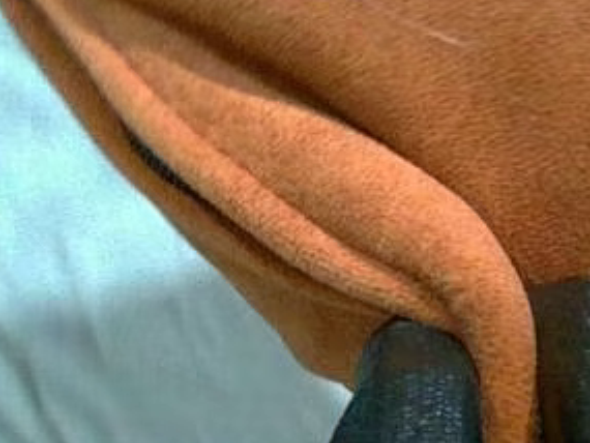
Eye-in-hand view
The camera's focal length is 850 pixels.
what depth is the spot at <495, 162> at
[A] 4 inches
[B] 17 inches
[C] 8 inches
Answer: [A] 4 inches
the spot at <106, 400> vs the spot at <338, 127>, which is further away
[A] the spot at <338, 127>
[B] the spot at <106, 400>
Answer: [B] the spot at <106, 400>
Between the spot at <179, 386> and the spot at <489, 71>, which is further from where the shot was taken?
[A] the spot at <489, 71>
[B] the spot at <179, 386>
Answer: [B] the spot at <179, 386>
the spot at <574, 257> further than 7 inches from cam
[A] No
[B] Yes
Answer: [A] No
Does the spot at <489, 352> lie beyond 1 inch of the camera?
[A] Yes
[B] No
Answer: [A] Yes
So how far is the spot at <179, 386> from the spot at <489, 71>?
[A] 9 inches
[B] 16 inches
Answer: [B] 16 inches
